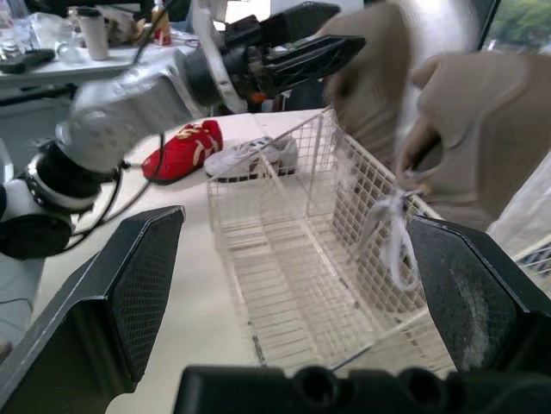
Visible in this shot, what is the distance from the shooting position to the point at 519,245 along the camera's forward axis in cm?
20.7

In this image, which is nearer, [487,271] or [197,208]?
[487,271]

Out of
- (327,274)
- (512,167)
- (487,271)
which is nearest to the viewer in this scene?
(487,271)

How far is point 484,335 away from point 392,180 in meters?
0.211

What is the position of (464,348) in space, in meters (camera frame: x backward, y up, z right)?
(-0.073, -0.031, 0.042)

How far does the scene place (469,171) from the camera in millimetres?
201

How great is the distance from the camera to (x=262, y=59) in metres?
0.257

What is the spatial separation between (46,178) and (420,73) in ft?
1.016

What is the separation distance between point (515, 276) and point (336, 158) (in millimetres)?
304

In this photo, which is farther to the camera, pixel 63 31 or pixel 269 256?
pixel 63 31

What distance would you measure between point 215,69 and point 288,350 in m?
0.265

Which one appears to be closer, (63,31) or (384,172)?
(384,172)

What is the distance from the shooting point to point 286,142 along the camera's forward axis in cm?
57.9

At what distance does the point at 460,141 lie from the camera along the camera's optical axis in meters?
0.196

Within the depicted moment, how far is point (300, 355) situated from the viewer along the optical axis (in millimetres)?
327

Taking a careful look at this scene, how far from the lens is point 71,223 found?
1.059ft

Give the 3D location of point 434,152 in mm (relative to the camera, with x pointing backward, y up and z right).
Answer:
(-234, 37, 112)

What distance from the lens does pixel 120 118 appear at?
269mm

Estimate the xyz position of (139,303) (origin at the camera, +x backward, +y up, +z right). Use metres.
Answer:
(-0.072, -0.021, -0.029)

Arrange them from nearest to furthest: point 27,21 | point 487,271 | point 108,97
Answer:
point 487,271 < point 108,97 < point 27,21

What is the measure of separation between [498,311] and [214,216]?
1.473 ft

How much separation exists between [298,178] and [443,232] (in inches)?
19.51

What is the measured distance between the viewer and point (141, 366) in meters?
0.072
